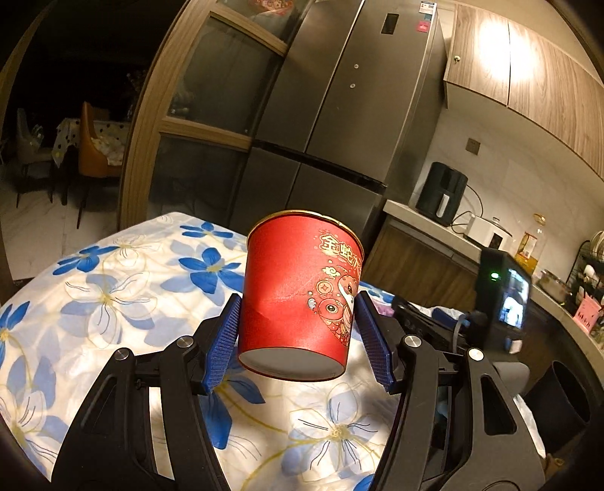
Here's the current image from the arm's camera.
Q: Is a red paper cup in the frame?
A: yep
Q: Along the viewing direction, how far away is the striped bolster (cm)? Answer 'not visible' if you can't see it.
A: not visible
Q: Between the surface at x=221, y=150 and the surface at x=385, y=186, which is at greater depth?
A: the surface at x=221, y=150
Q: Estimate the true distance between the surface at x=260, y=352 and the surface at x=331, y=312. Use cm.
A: about 3.6 cm
